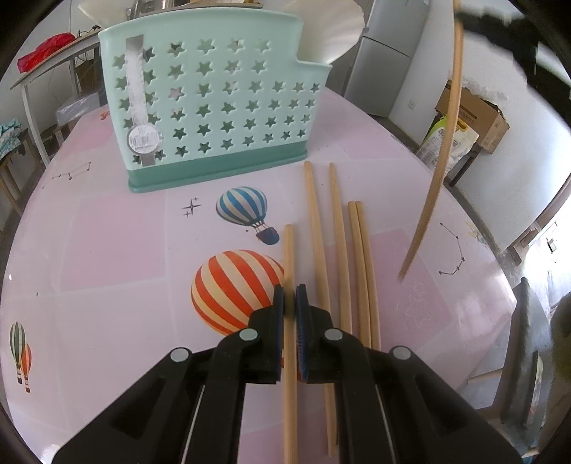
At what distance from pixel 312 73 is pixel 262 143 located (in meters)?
0.08

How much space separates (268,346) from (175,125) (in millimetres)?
156

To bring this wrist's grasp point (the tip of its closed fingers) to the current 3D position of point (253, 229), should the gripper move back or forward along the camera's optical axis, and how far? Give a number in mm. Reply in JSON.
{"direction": "forward", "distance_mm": 31}

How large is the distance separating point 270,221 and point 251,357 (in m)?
0.11

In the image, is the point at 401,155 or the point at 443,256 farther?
the point at 401,155

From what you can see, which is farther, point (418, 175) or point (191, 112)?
point (418, 175)

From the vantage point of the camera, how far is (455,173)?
127.9cm

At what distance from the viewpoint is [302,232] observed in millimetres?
166

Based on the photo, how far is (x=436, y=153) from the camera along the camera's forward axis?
1.04 m

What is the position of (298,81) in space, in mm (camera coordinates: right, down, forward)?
(11, -128, 143)

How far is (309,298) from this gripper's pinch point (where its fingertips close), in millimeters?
18

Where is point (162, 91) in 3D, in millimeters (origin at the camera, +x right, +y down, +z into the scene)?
(-83, -100, 105)

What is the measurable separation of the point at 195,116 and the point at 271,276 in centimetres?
12.8

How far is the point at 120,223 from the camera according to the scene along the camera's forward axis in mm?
141

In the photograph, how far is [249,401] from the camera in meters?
0.10

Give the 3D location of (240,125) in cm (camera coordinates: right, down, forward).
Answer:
(-3.6, -9.2, 15.7)

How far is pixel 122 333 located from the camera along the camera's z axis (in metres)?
0.10

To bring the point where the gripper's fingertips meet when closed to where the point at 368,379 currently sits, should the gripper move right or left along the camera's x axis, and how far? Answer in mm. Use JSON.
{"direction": "right", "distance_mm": 25}

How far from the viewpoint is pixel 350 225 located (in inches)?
6.95

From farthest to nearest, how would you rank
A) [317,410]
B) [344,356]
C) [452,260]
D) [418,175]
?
[418,175] > [452,260] > [317,410] > [344,356]

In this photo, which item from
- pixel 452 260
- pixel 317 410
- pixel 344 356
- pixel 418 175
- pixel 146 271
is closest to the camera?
pixel 344 356

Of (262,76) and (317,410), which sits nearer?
(317,410)

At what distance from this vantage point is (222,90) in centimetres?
12.4

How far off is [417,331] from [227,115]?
0.22 m

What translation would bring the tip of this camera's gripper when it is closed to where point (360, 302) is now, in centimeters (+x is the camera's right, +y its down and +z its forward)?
(5.0, 0.7, 0.5)

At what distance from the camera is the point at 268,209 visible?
0.18 m

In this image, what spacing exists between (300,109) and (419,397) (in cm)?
20.8
